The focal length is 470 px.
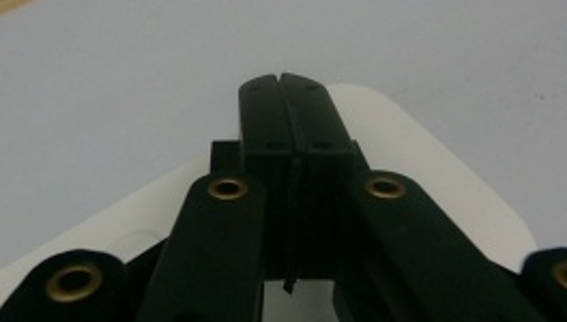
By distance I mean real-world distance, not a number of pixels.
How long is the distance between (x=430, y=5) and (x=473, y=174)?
101 millimetres

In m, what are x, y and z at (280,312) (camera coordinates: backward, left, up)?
(-0.087, 0.001, -0.028)

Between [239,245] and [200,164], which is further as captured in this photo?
[200,164]

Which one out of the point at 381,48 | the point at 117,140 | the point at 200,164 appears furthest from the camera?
the point at 381,48

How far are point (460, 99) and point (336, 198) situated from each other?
9.8 centimetres

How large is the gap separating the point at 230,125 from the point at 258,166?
79 mm

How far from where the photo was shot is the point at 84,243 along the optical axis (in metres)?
0.099

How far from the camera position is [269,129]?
8.5cm

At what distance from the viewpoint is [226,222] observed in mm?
66

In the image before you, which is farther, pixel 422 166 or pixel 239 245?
pixel 422 166

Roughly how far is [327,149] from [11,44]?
0.532 feet

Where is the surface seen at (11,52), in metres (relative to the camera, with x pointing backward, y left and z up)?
(-0.178, 0.110, 0.044)

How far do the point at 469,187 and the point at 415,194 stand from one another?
4.0 centimetres

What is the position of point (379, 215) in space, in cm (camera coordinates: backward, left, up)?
(-6.9, -1.4, -0.8)

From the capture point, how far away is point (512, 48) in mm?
173

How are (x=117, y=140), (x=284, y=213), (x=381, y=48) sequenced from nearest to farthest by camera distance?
(x=284, y=213) < (x=117, y=140) < (x=381, y=48)

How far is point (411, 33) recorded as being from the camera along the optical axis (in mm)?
178

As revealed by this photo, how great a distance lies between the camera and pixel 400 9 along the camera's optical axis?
185 millimetres

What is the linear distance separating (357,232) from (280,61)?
0.111 metres

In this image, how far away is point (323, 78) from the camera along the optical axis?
167mm

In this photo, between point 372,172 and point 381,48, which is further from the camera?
point 381,48

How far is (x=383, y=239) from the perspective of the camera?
0.064 metres

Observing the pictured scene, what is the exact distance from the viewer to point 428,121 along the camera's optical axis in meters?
0.157
